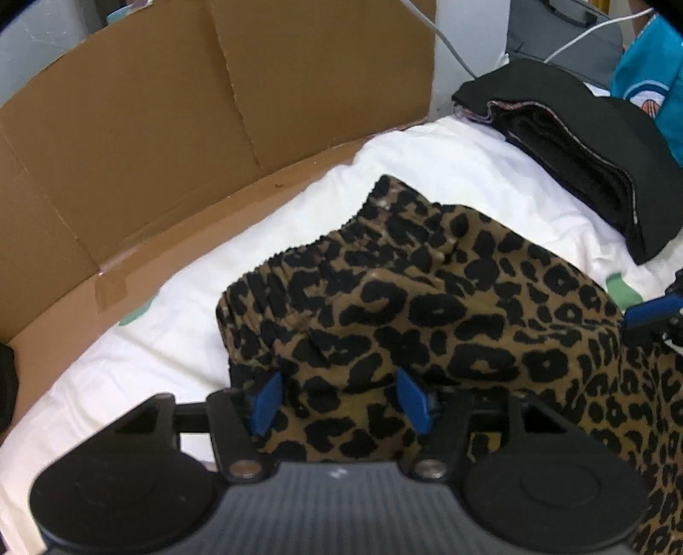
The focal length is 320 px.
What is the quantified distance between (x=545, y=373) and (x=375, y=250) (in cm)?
10.5

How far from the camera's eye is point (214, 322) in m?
0.205

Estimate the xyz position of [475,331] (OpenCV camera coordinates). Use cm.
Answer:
(6.1, 1.2, 13.4)

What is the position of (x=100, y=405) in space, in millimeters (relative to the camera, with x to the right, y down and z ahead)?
(-177, 75, 177)

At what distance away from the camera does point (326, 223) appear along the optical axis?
0.244 m

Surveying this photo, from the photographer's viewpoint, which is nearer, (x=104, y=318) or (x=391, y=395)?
(x=391, y=395)

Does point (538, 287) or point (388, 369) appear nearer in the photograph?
point (388, 369)

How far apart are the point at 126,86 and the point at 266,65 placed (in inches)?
4.88

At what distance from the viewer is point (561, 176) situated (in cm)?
23.9

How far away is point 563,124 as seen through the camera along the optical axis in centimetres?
19.5

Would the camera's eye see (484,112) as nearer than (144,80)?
No

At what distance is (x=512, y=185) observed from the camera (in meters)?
0.242

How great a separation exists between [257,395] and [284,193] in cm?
24.5

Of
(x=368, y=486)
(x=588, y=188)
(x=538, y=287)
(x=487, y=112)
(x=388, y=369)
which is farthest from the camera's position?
(x=487, y=112)

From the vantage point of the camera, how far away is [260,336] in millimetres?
144

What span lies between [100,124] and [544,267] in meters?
0.348

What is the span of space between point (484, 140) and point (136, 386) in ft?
1.249

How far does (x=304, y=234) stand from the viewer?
0.240 metres

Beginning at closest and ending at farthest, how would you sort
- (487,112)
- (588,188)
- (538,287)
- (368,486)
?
(368,486) → (538,287) → (588,188) → (487,112)

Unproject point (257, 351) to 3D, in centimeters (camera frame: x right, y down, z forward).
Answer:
(-3.8, 2.2, 14.3)

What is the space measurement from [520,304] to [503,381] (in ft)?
0.145

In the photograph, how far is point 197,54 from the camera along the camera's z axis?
18.1 centimetres

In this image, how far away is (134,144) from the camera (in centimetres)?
21.1
